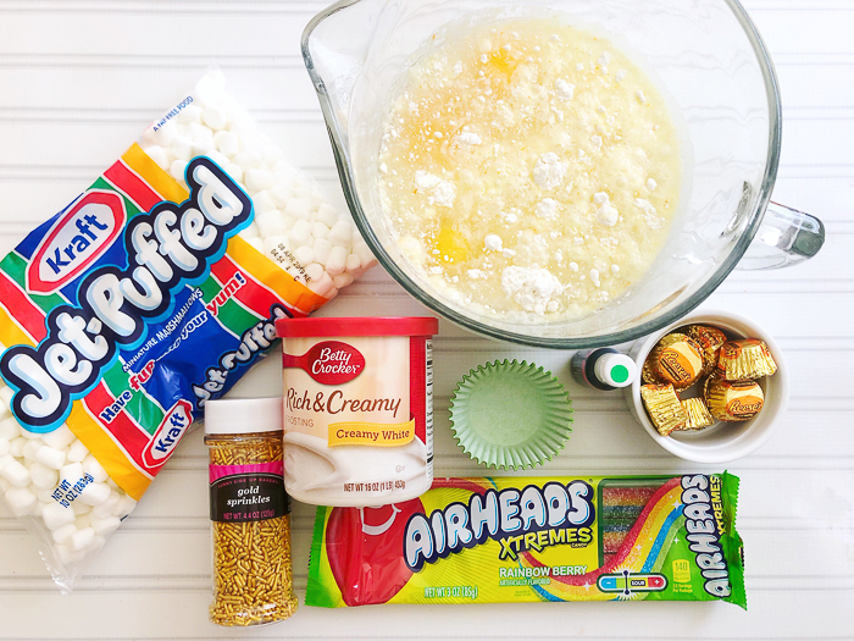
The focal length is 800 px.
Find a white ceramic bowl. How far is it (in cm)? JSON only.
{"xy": [719, 432], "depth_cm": 46.6}
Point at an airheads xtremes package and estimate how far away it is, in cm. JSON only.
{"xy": [536, 543], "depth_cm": 46.2}
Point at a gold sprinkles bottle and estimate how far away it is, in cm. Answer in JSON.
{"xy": [249, 513], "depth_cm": 43.2}
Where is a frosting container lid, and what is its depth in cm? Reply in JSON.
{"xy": [358, 326], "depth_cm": 40.0}
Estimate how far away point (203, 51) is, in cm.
47.8
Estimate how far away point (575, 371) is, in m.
0.472
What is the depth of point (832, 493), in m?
0.481
